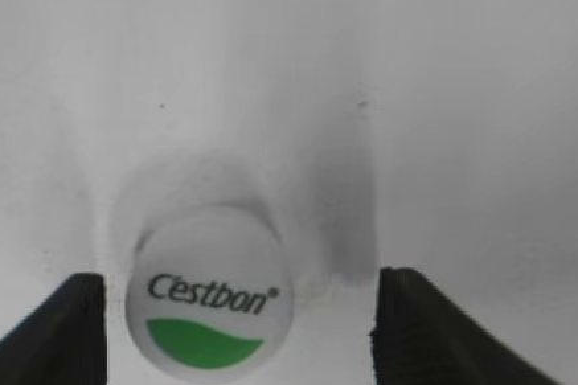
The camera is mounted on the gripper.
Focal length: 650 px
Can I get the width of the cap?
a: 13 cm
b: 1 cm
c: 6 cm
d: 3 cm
d
